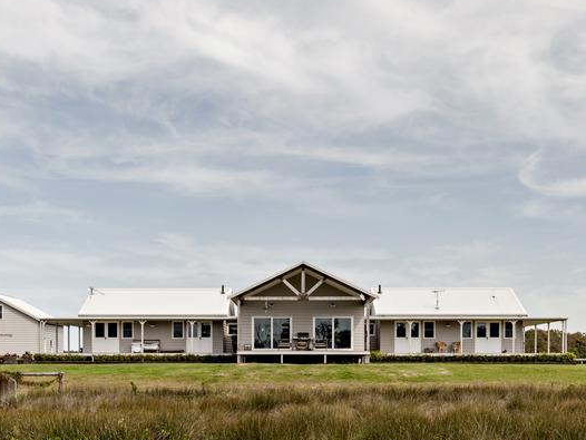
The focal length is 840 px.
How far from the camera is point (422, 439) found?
11.5m

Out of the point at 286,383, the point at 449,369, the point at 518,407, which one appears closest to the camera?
the point at 518,407

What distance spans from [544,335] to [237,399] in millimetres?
51258

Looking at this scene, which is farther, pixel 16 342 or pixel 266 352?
pixel 16 342

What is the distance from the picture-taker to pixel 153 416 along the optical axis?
40.1 ft

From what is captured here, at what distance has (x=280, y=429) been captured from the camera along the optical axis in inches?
463

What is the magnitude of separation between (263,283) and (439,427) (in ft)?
89.4

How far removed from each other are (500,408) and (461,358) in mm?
26553

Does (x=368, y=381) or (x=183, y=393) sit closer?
(x=183, y=393)

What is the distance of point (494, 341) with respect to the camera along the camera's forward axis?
43994mm

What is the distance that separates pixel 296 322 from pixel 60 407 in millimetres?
25277

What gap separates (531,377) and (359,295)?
1001 centimetres

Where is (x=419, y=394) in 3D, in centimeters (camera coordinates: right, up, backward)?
(284, -393, -1883)

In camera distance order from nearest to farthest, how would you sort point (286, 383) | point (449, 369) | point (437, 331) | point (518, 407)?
point (518, 407)
point (286, 383)
point (449, 369)
point (437, 331)

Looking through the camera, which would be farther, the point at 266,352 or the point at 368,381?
the point at 266,352

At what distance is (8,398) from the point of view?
1871 cm

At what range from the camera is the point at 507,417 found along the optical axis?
42.6 feet

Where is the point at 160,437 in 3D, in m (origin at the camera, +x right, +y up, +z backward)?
(-1.82, -2.99, -11.49)

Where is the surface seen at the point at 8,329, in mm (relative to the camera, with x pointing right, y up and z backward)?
(-15969, -6130, -46645)

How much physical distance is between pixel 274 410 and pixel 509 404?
5273 millimetres

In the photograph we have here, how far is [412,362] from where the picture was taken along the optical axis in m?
38.9

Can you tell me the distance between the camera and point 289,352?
38752mm

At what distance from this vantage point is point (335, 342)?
39601 mm
